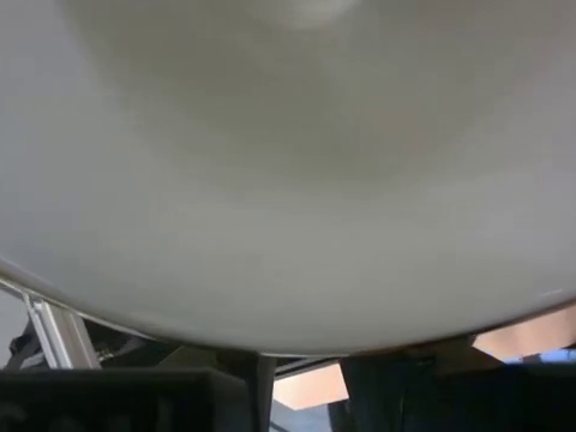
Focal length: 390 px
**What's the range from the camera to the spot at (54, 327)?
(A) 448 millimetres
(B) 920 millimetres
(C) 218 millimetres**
(C)

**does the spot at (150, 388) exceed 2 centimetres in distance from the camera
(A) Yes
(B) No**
(A)

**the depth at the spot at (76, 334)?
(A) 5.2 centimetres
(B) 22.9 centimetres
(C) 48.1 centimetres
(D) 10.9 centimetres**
(B)

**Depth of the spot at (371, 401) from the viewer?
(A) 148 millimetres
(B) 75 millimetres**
(B)

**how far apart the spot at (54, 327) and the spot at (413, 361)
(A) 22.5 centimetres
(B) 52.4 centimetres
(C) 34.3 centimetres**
(A)

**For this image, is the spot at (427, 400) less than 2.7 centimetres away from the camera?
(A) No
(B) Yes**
(A)

